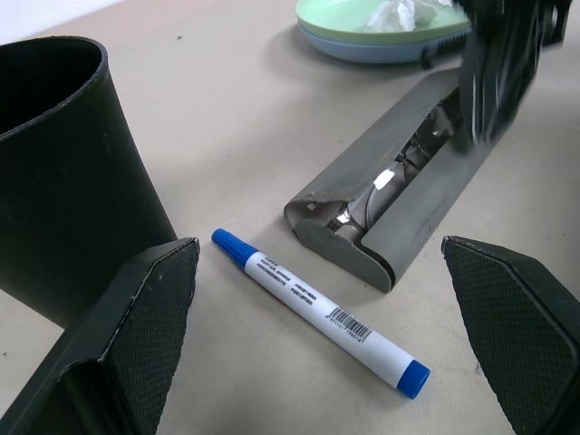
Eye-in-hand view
**What is the true 3D distance from the blue plate seen at 362,50 to the surface at 311,302? Report lengths in centimetres.**
23.4

**Distance of the blue plate seen at 362,50 from camera < 13 cm?**
no

**Can you tell how far the surface at 311,302 is from the camera? Report lengths in centimetres.**
15.9

**Need to know how much deeper the surface at 349,258 is than the surface at 43,176. Report lengths in centimetres.**
8.4

**Range to the surface at 514,77? Report lengths in centimetres.**
17.9

**From the camera's viewpoint, is the surface at 207,223 closer in than the surface at 111,188?**
no

**what depth is the surface at 546,333 at
Report lengths in centimetres.**
6.1

